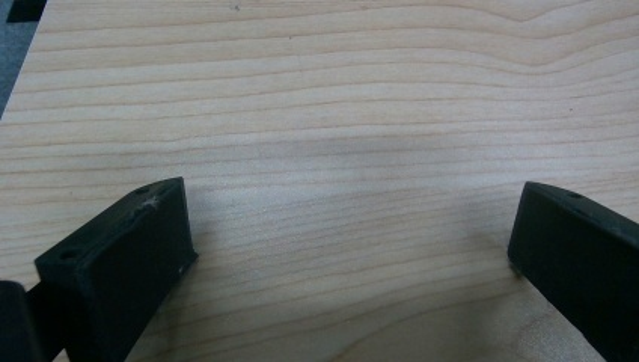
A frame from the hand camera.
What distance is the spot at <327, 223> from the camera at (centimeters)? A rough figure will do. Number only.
12
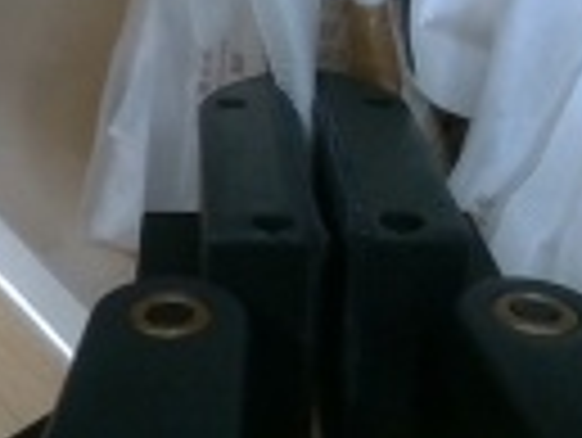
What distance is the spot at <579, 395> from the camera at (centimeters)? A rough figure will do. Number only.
7
